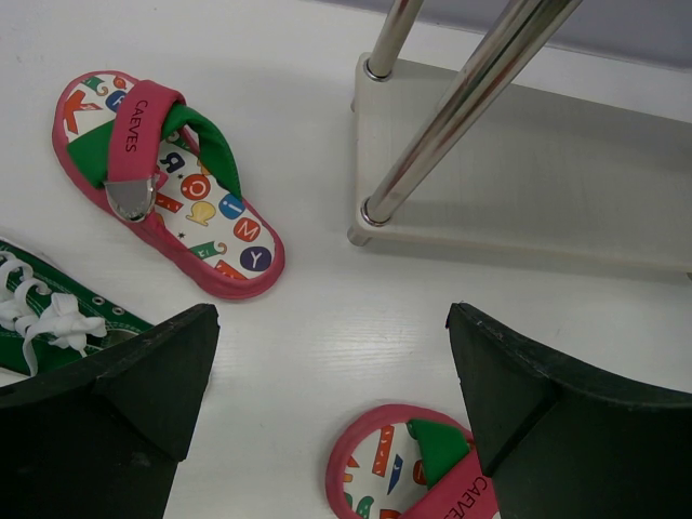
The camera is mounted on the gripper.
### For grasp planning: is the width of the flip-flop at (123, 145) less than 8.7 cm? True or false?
false

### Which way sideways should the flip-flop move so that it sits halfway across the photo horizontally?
right

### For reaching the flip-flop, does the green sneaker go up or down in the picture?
up

